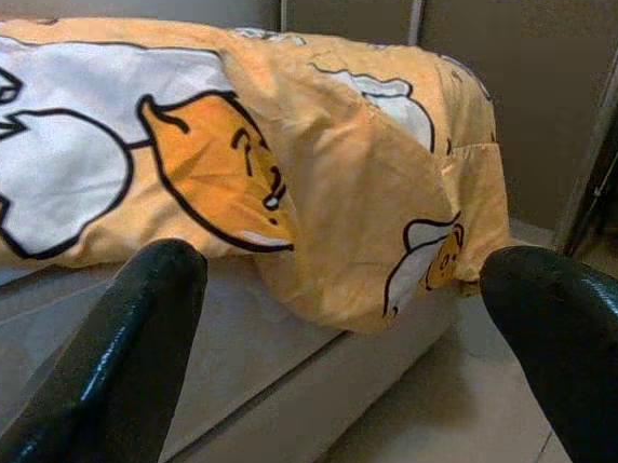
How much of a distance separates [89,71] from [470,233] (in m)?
0.605

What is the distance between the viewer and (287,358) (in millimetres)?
521

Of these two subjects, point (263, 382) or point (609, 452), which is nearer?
point (609, 452)

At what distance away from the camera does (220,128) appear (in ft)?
1.067

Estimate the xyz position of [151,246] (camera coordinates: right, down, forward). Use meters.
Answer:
(-0.033, 0.003, 0.091)

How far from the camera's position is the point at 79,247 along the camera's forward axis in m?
0.280

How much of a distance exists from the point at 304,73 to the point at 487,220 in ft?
1.485

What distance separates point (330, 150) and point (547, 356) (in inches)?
13.92

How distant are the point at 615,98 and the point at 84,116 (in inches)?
50.36

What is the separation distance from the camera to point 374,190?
0.449 meters

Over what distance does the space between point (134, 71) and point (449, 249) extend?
21.10 inches

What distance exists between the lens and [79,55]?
335 mm

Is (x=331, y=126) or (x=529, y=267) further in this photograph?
(x=331, y=126)

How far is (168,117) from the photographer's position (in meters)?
0.333

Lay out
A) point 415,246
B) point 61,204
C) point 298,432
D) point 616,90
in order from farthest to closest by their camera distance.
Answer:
point 616,90 > point 298,432 > point 415,246 > point 61,204

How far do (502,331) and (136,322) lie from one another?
0.075 meters

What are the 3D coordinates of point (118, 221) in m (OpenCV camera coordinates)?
(-0.129, -0.006, 0.297)

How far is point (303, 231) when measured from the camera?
42.4 centimetres

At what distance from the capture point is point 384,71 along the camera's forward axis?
0.600 meters

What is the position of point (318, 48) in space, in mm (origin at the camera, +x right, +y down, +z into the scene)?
(13, -277, 658)

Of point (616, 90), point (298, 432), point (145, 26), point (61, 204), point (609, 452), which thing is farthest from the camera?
point (616, 90)

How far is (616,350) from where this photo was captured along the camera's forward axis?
0.213 ft

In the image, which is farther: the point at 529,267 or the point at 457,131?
the point at 457,131
